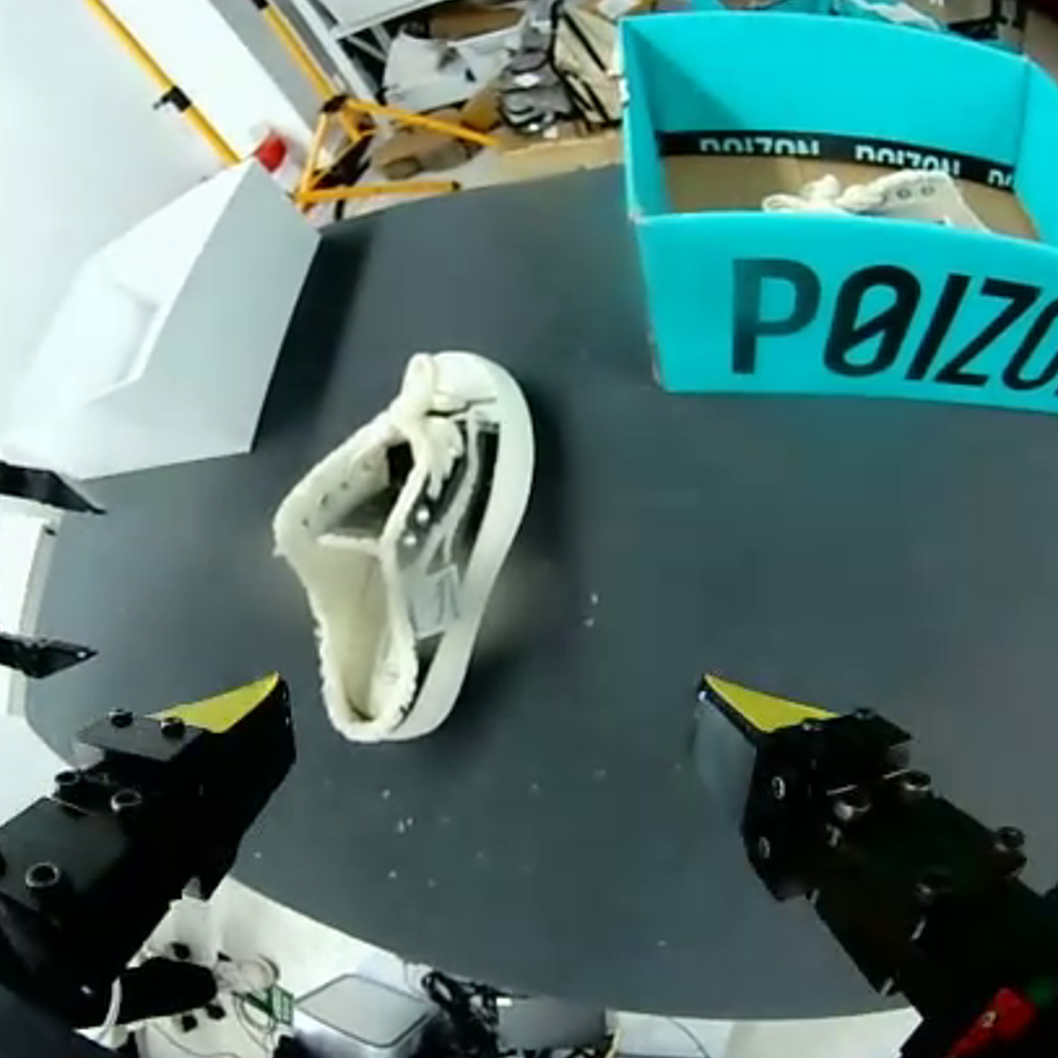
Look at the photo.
Rotating the picture 90 degrees counterclockwise, which would sit farther left, the shoe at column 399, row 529 or the teal shoebox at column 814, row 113? -> the teal shoebox
A vertical line starts at the photo's centre and slides sideways. To reach a side edge without ever crossing the teal shoebox, which way should it slide, left or right? -> left
To push the teal shoebox away from the shoe, which side of the teal shoebox does my hand go on, left or right, from the camera's view? -> left
